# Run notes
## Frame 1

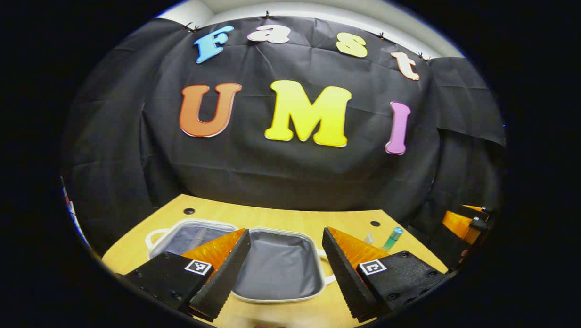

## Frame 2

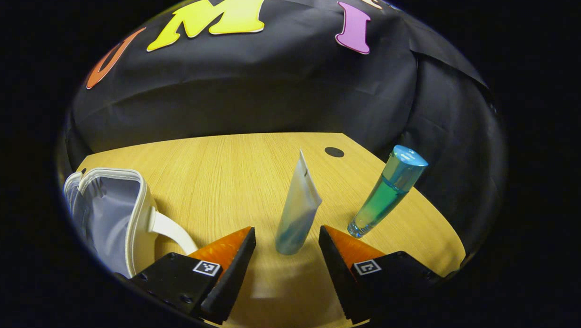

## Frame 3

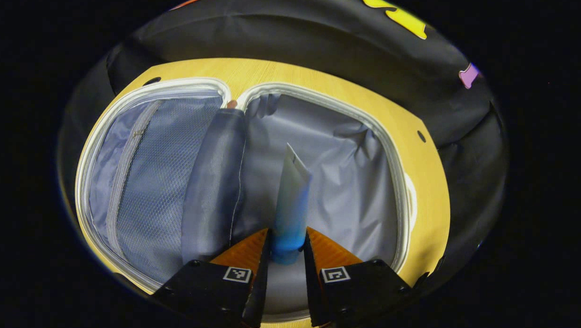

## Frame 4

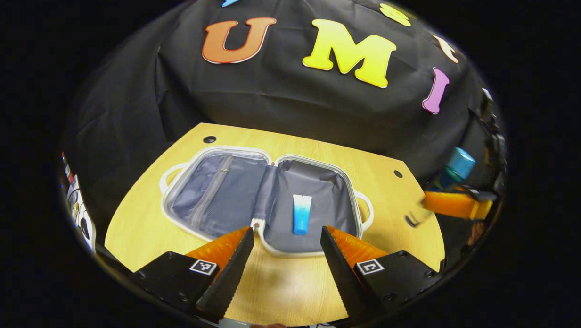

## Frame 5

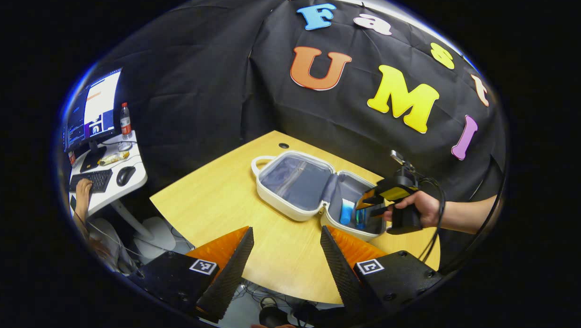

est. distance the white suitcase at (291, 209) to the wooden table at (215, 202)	7.5 inches
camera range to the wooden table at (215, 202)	13.1 inches
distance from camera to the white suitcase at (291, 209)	13.5 inches
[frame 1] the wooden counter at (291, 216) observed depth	23.0 inches
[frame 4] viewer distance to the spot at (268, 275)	8.1 inches
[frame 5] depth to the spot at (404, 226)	8.3 inches
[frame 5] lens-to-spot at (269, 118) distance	33.1 inches
